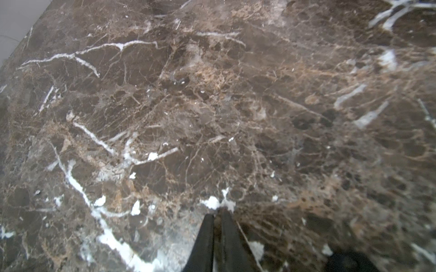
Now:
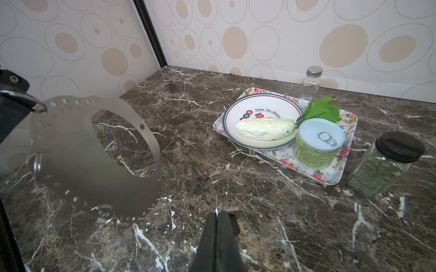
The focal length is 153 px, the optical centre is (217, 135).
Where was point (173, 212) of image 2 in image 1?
[257, 246]
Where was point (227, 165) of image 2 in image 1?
[386, 57]
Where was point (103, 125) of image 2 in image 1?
[30, 63]
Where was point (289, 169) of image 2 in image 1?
out of view
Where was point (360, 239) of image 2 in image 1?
out of view
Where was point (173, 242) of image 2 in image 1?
out of view
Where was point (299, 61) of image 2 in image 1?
out of view
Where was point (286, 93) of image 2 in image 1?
out of view
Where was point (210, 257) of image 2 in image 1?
on the gripper
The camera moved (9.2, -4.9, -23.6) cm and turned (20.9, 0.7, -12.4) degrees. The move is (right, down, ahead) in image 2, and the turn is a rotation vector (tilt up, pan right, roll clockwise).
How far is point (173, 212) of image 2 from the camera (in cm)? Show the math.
Same point in image 1: (257, 246)
Lens distortion: small, but non-square pixels can throw off triangulation
Depth ~ 29.7 cm
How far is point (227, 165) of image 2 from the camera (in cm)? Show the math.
Same point in image 1: (386, 57)
Lens distortion: small, but non-square pixels can throw off triangulation
Depth ~ 34.5 cm
